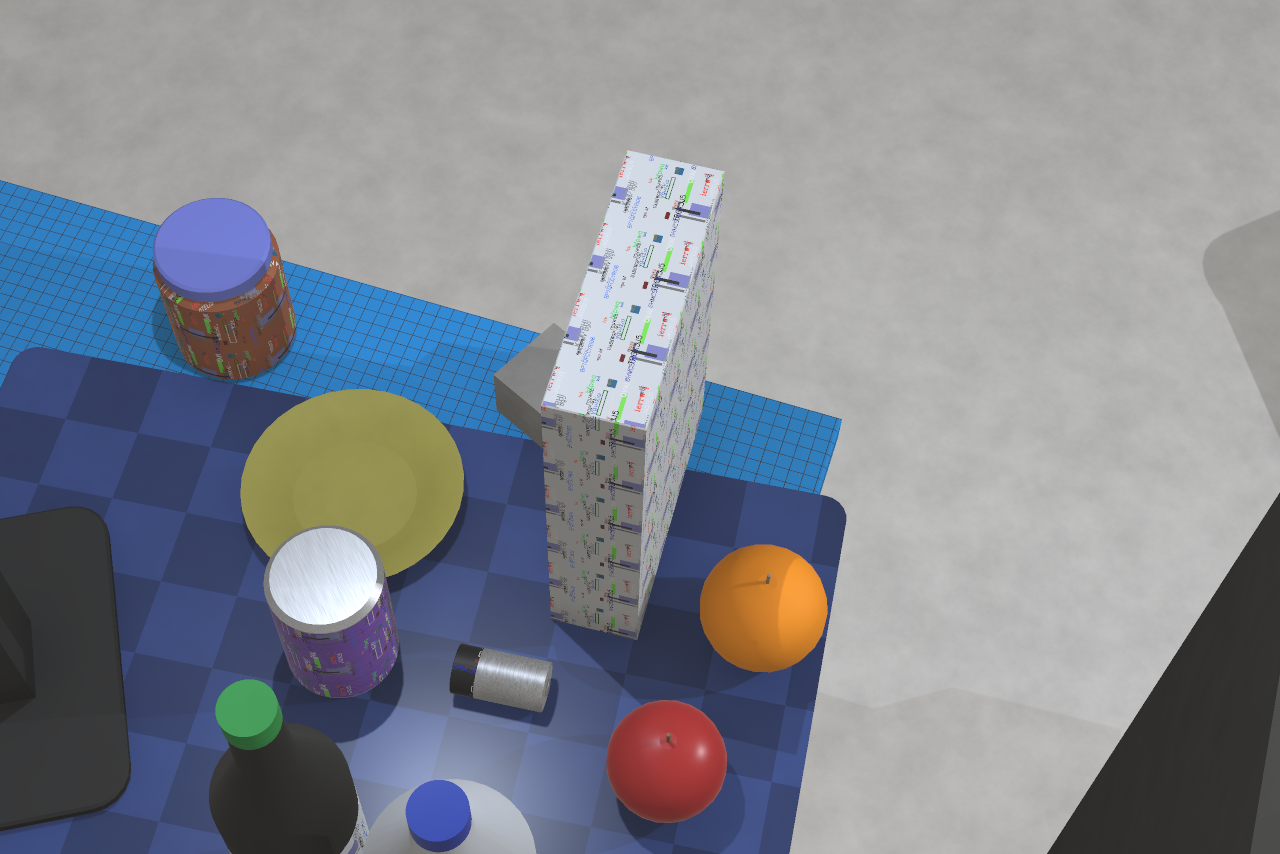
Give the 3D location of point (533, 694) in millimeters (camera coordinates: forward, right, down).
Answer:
(1229, -68, 171)

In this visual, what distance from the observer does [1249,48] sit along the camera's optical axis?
2608mm

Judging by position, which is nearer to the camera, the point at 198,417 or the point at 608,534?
the point at 608,534

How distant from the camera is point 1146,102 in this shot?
255.6 centimetres

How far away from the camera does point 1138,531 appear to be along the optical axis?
7.313 ft

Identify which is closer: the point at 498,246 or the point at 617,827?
the point at 617,827

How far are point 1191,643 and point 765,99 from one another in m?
1.259

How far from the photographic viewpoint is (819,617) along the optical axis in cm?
122.9

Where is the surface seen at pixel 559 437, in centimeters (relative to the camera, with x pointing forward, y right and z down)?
(107.2, -4.5, 0.6)

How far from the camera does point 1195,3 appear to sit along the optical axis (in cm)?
264.7

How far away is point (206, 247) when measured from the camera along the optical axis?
1.298 meters

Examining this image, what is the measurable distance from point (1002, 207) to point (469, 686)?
142.9cm

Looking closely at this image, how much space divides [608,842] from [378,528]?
0.271 metres

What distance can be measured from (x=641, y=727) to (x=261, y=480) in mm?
331

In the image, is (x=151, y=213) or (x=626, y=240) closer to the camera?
(x=626, y=240)

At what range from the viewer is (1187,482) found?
2263 millimetres

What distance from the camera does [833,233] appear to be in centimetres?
243.7
